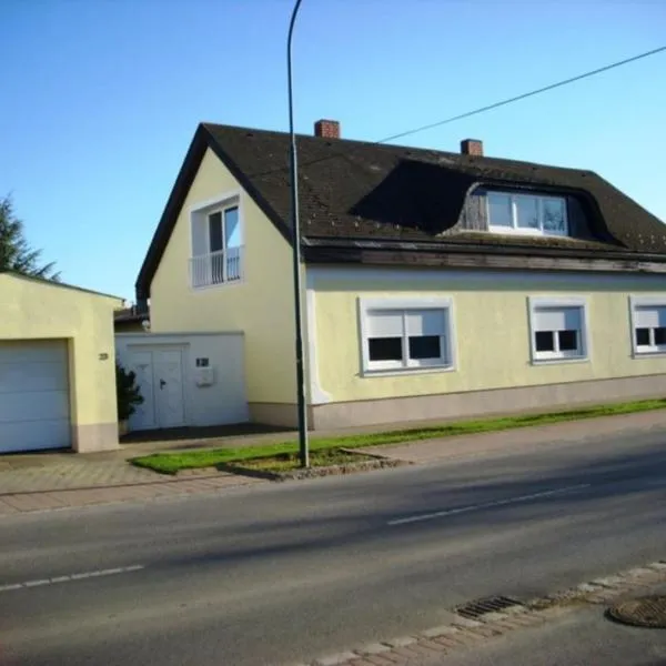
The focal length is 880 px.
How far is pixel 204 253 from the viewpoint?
2450cm

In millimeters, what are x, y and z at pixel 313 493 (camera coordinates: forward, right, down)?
(11844, -262, 2166)

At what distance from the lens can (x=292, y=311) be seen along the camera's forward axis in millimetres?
20156

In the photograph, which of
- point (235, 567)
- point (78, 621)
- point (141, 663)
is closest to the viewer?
point (141, 663)

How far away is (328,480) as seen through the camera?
13273 mm

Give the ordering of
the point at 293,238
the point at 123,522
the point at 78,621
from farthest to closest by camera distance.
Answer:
the point at 293,238 → the point at 123,522 → the point at 78,621

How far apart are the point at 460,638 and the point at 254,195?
54.6ft

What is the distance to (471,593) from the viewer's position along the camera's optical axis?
639cm

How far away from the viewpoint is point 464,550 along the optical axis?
7.79 m

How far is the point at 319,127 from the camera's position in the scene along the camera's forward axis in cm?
2828

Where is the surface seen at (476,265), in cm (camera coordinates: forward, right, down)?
(2256, 370, -173)

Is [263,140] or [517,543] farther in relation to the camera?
[263,140]

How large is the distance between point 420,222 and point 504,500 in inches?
514

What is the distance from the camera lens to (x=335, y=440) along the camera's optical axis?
1728 centimetres

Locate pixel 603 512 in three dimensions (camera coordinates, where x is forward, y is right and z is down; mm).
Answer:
(9227, 2843, 1886)

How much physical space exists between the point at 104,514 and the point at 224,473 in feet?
11.1

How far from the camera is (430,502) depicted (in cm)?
1055

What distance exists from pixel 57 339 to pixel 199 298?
7439 mm

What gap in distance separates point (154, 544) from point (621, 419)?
13619 millimetres

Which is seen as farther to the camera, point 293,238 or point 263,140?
point 263,140

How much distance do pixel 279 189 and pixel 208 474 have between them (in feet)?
30.4

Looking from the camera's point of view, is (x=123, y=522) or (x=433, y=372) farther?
(x=433, y=372)

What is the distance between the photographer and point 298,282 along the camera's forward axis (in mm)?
14562
